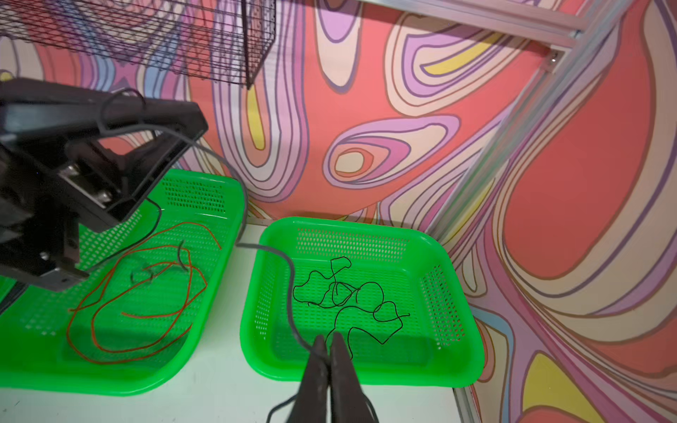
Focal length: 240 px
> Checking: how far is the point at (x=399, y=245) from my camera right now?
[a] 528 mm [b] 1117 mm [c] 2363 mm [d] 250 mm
[a]
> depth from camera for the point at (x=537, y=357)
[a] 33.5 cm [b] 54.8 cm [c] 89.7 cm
[a]
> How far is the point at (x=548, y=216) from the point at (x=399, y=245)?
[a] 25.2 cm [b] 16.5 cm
[a]
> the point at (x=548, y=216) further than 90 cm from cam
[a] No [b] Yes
[a]
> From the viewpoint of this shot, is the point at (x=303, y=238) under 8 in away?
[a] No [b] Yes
[a]
